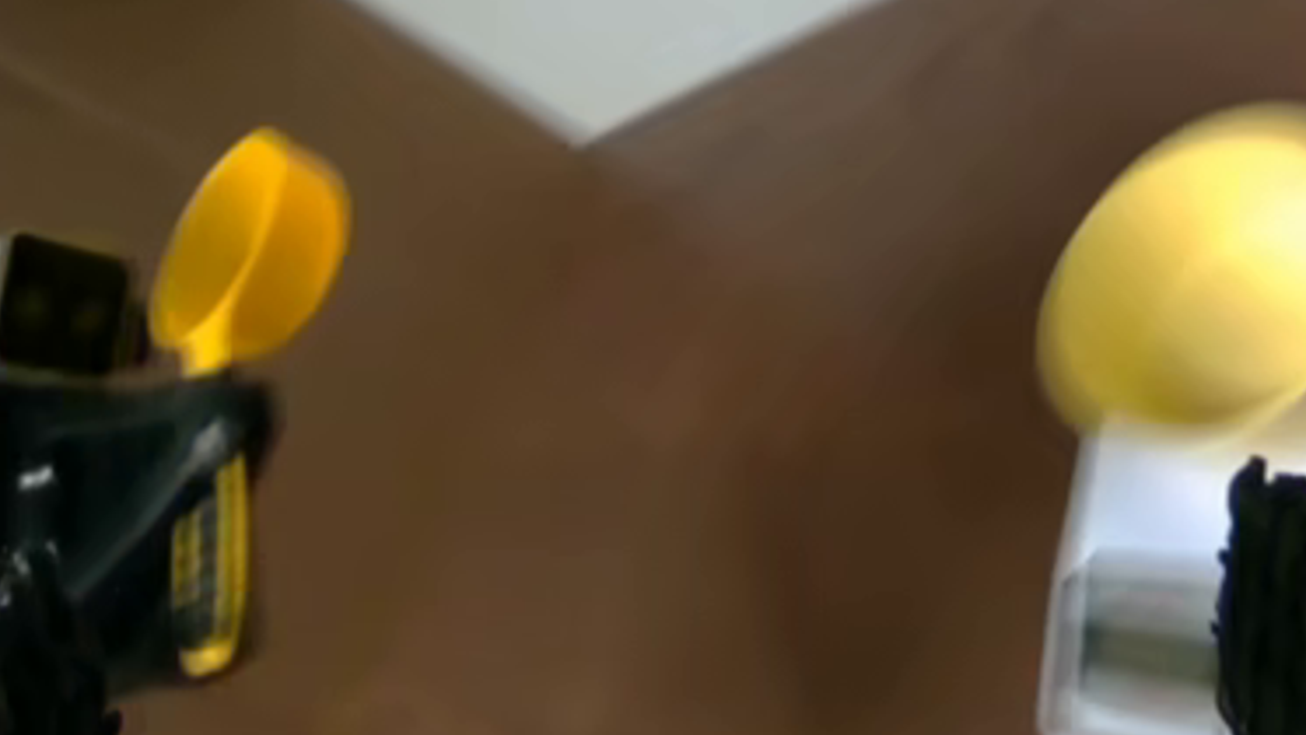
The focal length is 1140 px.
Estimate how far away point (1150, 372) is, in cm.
41.1
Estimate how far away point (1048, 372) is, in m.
0.521
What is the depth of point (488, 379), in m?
1.085
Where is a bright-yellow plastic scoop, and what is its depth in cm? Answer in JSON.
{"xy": [260, 232], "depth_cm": 30.9}
